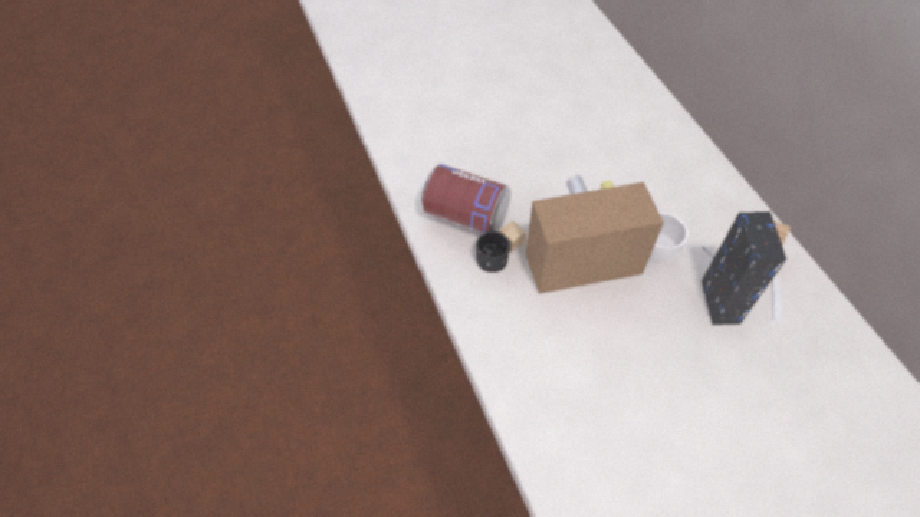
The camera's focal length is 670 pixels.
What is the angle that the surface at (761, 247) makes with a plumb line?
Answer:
about 90°
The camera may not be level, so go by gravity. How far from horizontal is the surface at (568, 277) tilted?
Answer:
about 90°
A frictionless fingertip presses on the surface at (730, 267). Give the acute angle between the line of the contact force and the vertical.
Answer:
about 90°
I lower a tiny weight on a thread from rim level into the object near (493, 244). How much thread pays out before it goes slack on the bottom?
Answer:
about 3 centimetres
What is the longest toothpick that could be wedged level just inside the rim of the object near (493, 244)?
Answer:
about 4 centimetres
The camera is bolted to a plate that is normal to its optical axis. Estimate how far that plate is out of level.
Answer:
about 34°
